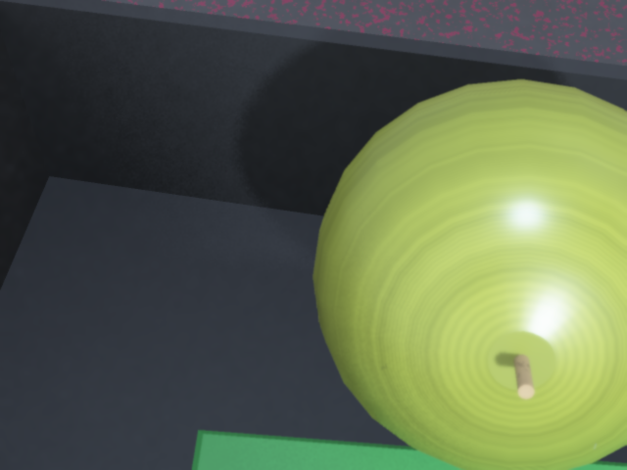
### How far does the spot at (579, 74) lie from the point of view of this shot? Reply in plain English.
That's 0.249 m.

### Tell which is farther away: the spot at (626, 466) or the spot at (272, 37). Reply in plain English.
It would be the spot at (272, 37).

### Check whether the distance from the camera to the spot at (438, 265) exceeds 0.3 m. Answer yes or no.
No

### How much distance separates the camera from the spot at (393, 237)? Reply in plain English.
0.176 m, roughly.

### the depth at the spot at (449, 401)? Reply in plain English.
Depth: 0.176 m.

